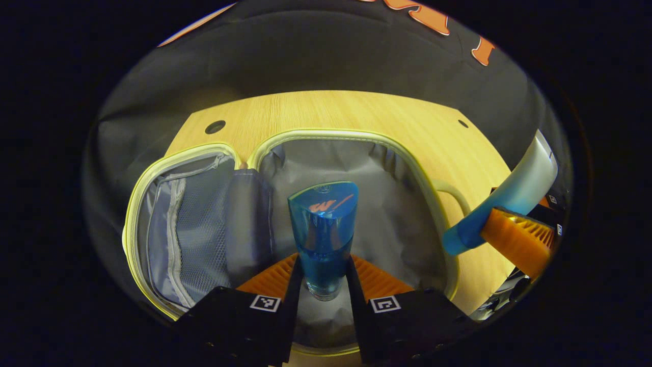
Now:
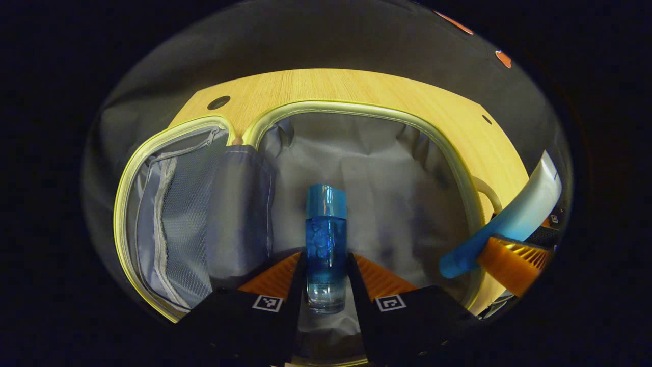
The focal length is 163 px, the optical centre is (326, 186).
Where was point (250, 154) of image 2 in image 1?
[255, 175]
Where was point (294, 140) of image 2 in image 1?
[286, 162]
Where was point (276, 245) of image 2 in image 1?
[277, 246]
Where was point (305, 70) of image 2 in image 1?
[290, 94]
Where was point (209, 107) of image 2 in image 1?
[206, 131]
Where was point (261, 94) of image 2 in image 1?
[253, 119]
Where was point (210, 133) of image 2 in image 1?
[216, 158]
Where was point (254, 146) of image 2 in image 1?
[256, 168]
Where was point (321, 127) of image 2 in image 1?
[307, 151]
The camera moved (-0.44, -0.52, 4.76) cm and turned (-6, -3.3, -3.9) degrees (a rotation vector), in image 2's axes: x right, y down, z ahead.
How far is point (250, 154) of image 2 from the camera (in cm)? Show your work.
Same point in image 1: (255, 175)
Lens distortion: too large to triangulate
Estimated depth ≈ 12.8 cm
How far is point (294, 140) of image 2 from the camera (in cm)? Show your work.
Same point in image 1: (286, 162)
Lens distortion: too large to triangulate
Estimated depth ≈ 20.1 cm
